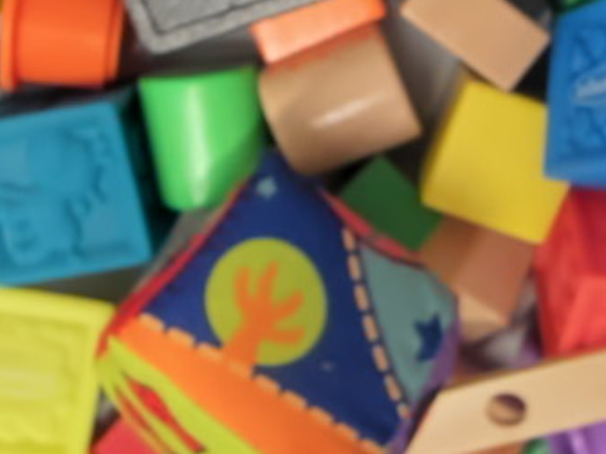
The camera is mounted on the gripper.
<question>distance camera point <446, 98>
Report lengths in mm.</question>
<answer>Approximately 325 millimeters</answer>
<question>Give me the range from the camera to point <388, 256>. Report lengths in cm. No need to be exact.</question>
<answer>Approximately 26 centimeters</answer>
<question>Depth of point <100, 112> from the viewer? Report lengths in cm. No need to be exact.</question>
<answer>Approximately 29 centimeters</answer>
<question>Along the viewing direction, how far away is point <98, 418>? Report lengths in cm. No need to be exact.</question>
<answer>Approximately 36 centimeters</answer>
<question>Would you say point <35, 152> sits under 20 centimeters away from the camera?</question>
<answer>No</answer>
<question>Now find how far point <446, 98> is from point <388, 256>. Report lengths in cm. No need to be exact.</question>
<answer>Approximately 9 centimeters</answer>
